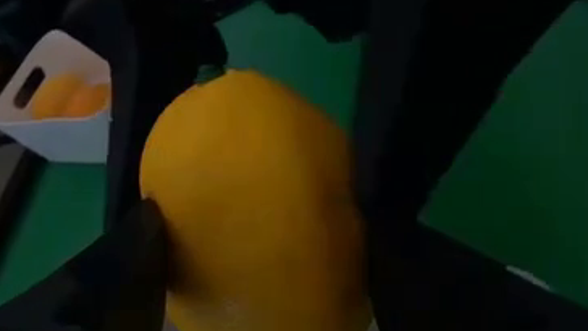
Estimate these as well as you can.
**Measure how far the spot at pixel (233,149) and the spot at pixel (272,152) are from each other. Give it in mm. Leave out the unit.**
8

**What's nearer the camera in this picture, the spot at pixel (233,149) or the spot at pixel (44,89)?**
spot at pixel (233,149)

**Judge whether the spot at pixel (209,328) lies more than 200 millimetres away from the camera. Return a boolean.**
False

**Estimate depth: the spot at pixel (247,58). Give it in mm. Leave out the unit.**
513

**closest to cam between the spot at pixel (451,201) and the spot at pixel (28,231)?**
spot at pixel (451,201)

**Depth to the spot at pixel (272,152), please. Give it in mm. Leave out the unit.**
102

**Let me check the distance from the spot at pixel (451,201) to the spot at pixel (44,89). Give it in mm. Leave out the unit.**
439

